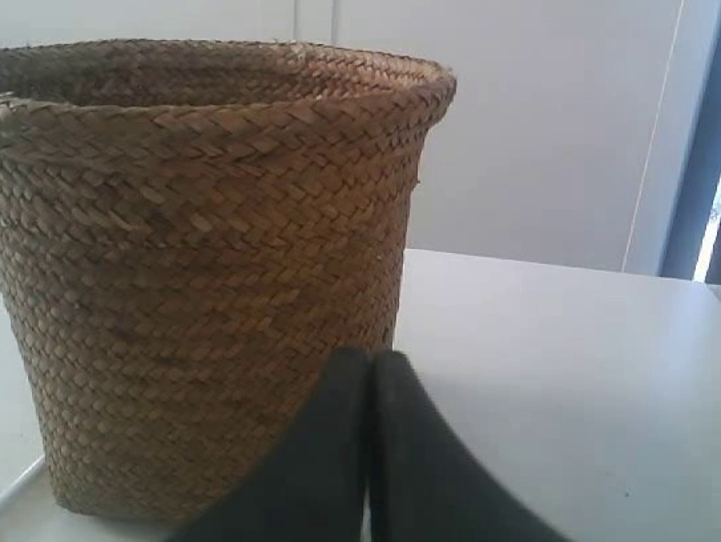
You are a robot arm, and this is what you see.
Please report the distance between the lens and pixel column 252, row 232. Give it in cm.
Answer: about 27.1 cm
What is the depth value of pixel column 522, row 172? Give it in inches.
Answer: about 43.4 in
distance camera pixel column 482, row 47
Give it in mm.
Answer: about 1030 mm
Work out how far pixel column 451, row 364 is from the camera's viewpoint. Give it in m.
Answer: about 0.542 m
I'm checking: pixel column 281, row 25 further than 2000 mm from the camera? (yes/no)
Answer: no
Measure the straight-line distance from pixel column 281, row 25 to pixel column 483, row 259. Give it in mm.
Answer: about 576 mm
